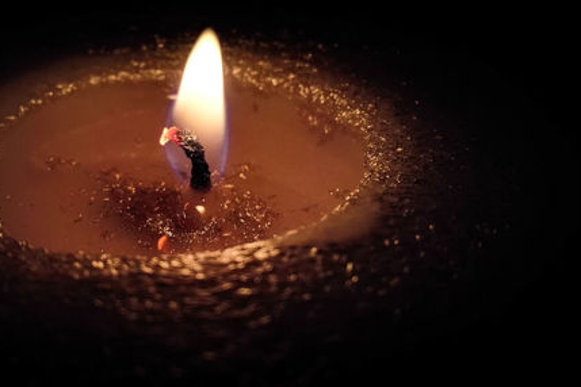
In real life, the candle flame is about 0.7 in long.
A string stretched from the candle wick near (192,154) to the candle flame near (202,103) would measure 0.5 in.
